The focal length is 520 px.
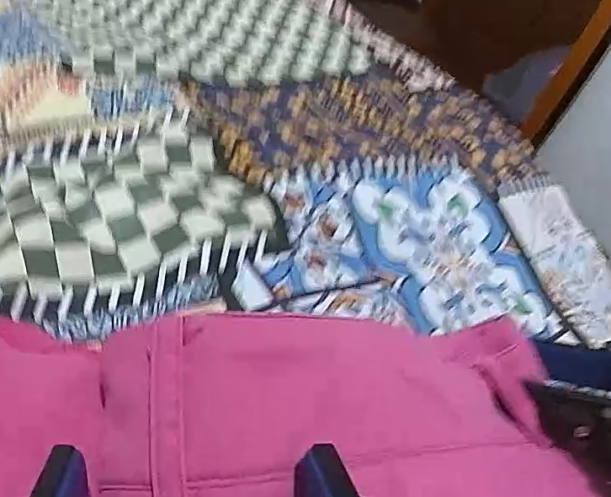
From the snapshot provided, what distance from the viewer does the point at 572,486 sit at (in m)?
0.163

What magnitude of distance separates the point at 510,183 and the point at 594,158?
3.673 ft

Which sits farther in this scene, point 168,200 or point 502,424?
point 168,200

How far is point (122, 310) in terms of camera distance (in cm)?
18.7

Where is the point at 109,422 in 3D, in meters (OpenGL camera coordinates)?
(-0.050, -0.045, -0.123)

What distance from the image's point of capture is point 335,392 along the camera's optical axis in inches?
5.84

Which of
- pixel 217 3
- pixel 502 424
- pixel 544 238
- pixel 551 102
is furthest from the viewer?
pixel 551 102

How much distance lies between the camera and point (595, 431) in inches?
6.55

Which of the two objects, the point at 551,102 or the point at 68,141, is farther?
the point at 551,102

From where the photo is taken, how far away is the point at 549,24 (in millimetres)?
1729

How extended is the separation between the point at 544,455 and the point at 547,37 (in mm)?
2032

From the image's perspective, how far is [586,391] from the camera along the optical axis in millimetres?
179

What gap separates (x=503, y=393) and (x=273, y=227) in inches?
4.84

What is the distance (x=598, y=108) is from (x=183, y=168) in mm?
1320

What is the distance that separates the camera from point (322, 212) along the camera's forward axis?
25.8 centimetres

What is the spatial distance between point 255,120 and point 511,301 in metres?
0.196

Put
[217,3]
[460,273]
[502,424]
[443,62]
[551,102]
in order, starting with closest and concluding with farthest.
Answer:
1. [502,424]
2. [460,273]
3. [217,3]
4. [551,102]
5. [443,62]

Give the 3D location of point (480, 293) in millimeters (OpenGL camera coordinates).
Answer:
(106, -24, -298)

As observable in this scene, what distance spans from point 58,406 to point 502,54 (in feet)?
7.230

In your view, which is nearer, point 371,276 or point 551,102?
point 371,276

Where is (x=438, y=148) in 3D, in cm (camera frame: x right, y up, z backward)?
(9.8, 7.3, -36.5)

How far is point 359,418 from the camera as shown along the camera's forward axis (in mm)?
146

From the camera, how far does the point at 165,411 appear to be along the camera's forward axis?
0.126 metres
